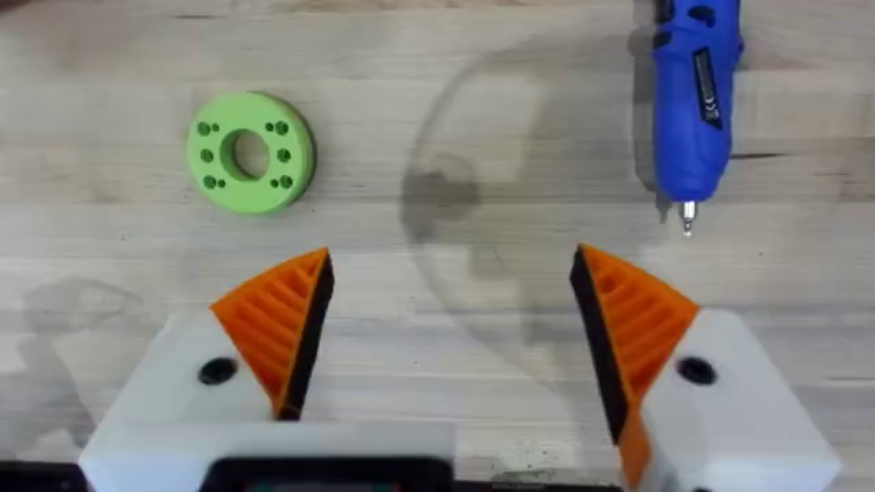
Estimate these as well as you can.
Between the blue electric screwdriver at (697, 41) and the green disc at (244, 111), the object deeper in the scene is the green disc.
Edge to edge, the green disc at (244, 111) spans 9.0 cm.
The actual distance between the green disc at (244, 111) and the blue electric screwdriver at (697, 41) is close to 30.1 cm.
